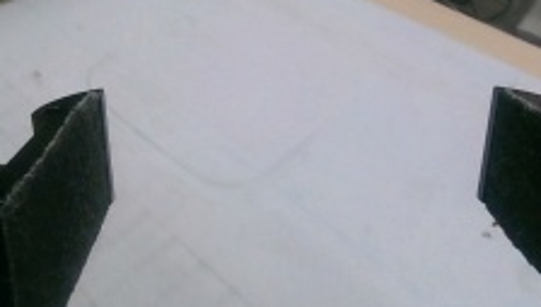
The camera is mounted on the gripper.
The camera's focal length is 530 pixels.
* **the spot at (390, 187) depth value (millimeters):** 293
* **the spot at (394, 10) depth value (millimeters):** 434
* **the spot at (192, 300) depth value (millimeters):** 238
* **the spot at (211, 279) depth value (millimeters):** 246
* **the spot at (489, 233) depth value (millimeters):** 279
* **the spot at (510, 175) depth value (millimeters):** 99
